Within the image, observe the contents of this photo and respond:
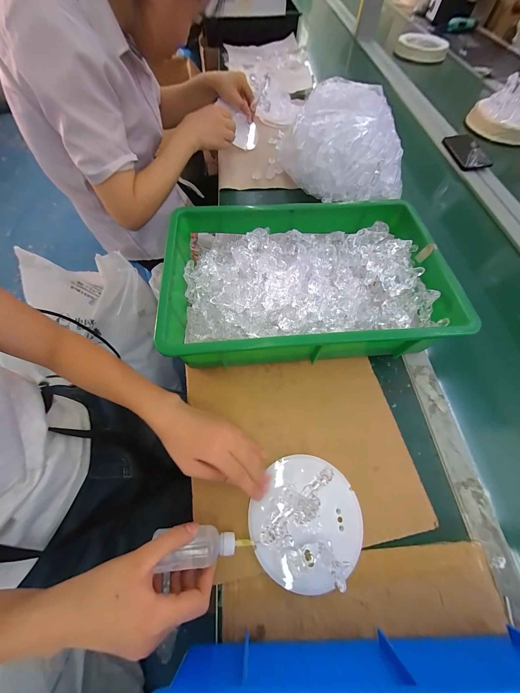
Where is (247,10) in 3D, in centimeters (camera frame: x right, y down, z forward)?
(-4.7, -128.7, 89.9)

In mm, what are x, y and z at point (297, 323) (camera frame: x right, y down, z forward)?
(52, -32, 328)

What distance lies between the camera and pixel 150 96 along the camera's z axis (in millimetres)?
543

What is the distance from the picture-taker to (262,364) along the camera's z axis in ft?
1.21

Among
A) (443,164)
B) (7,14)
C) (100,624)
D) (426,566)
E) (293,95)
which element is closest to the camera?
(100,624)

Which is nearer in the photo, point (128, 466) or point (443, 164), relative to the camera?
point (128, 466)

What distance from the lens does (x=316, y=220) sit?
1.388 ft

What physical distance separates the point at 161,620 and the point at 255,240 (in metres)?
0.45

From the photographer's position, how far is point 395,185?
0.51 metres

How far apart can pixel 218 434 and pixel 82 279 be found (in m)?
0.74

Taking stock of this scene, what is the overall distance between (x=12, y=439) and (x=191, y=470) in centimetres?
19.5

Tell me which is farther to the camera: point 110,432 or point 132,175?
point 132,175

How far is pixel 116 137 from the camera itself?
430 mm

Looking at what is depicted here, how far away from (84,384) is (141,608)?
0.818 ft

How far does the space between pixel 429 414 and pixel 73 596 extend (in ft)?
1.44

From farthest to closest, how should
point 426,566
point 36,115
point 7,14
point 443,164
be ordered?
point 443,164, point 36,115, point 7,14, point 426,566

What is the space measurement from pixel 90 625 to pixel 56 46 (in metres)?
0.69

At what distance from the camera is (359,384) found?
0.35m

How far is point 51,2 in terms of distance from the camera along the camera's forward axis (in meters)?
0.33

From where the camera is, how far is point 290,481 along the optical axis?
29.0 cm

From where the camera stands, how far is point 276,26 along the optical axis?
878mm

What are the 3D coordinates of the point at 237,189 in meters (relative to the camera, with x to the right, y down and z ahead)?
(-0.056, -0.388, 0.581)

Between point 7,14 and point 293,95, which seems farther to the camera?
point 293,95
